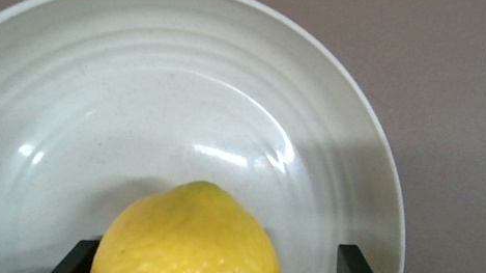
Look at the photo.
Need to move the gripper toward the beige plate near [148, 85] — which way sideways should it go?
left
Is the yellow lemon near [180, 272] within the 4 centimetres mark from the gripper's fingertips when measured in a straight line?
No.
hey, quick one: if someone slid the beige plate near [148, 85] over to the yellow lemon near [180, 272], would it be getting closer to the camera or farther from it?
closer
